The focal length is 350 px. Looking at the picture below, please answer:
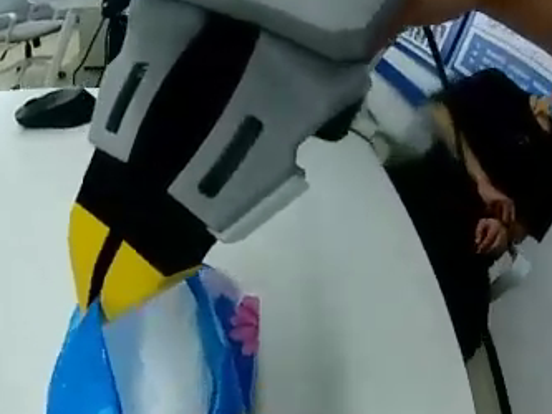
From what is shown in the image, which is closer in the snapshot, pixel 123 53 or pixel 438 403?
pixel 123 53

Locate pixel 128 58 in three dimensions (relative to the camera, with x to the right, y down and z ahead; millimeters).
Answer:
(-44, -50, 99)

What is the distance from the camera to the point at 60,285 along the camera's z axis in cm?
19.6

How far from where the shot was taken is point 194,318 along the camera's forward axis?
134 millimetres

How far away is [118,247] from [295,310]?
6.29 inches

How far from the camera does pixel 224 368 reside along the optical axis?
12.3cm

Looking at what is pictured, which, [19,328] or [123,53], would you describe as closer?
[123,53]

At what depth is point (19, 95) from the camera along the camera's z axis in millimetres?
381

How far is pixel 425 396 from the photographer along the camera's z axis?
0.22 meters

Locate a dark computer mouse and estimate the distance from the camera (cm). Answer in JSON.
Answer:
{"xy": [53, 106], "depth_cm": 32.6}

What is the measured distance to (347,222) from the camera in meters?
0.34

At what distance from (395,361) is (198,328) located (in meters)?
0.17

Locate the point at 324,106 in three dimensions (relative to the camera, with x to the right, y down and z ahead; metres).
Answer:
(0.013, -0.025, 0.085)

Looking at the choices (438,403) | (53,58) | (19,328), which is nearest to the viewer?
(19,328)

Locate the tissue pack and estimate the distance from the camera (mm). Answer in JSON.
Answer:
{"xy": [156, 380], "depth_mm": 113}

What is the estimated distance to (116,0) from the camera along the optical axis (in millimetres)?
528

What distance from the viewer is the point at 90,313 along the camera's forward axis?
113 millimetres

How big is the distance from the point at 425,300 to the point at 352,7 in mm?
292

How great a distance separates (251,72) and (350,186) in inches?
12.59

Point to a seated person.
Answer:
[513, 168]
